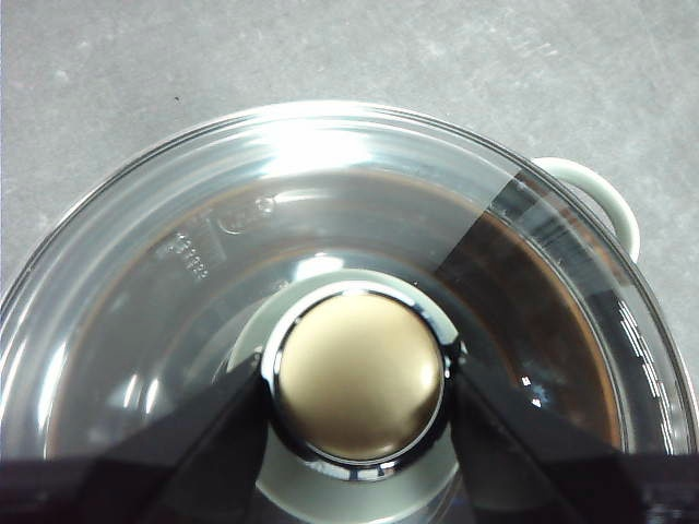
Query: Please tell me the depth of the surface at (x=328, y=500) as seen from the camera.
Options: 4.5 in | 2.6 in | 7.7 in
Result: 4.5 in
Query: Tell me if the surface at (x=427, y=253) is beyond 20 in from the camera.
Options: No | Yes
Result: No
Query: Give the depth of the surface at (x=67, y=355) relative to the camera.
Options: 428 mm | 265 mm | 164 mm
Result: 164 mm
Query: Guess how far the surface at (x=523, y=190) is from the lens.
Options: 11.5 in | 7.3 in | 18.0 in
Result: 7.3 in
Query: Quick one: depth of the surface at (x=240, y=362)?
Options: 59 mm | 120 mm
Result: 120 mm
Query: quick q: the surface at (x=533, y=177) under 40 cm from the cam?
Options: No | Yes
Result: Yes
